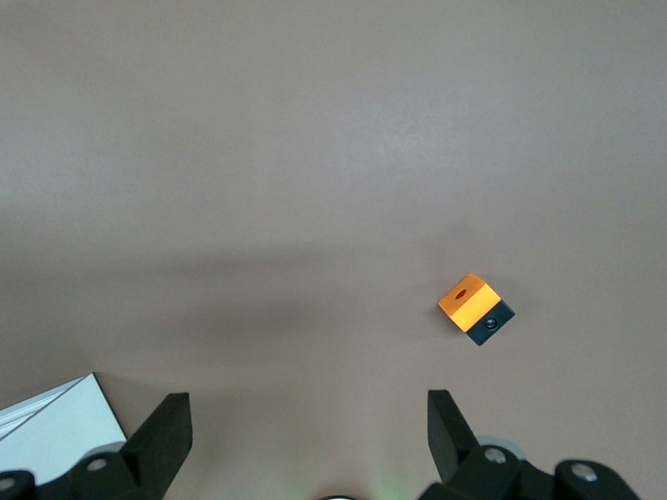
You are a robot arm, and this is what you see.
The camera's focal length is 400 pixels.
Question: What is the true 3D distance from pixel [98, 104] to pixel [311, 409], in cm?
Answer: 58.8cm.

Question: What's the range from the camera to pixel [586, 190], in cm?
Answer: 61.4cm.

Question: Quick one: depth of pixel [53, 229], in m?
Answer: 0.634m.

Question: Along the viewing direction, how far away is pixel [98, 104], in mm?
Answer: 602mm.

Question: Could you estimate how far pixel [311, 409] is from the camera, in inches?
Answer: 26.8in.

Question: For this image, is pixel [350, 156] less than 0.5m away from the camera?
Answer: No.

